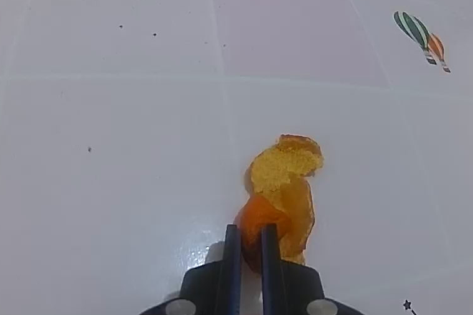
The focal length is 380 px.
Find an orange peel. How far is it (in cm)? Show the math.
Pixel: (282, 192)
Opposite edges: (248, 192), (312, 201)
Apparent span = √((312 - 248)² + (201 - 192)²) = 65 px
Real span ≈ 2.4 cm
Distance from the camera = focal length × real span / apparent span = 380 × 2.4 / 65 = 14.0 cm
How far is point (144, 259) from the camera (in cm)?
12.0
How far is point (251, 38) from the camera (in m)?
0.189
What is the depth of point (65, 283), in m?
0.107
